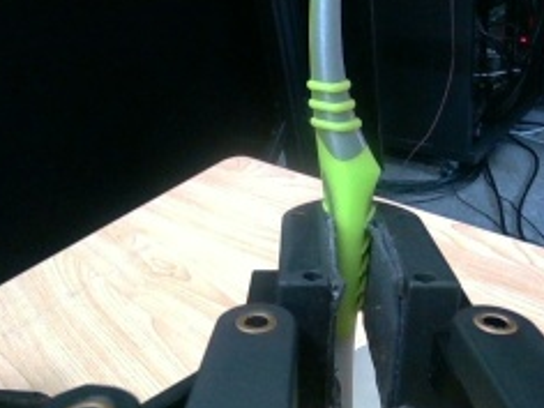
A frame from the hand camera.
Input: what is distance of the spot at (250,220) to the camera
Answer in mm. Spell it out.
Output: five hundred twenty-two millimetres
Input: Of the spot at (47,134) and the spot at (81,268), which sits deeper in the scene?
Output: the spot at (47,134)
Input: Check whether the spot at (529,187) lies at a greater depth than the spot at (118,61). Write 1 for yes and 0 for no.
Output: 1
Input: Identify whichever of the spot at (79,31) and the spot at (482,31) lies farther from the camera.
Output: the spot at (482,31)
